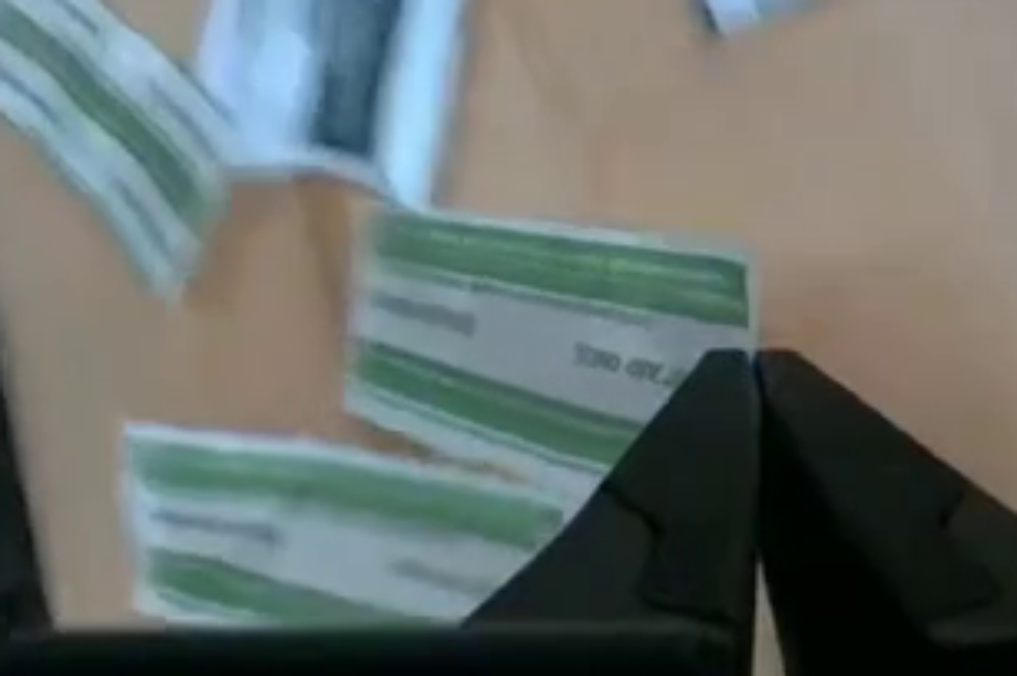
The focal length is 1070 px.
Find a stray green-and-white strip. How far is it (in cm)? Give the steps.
Location: (535, 333)
Edges: (535, 481), (563, 231)
Span in the image = sqrt((563 - 535)^2 + (481 - 231)^2) = 252 px
True span: about 3.5 cm
Depth = focal length * true span / span in the image = 1070 * 3.5 / 252 = 14.9 cm
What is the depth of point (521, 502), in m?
0.15
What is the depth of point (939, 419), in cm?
12.7
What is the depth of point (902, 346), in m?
0.13
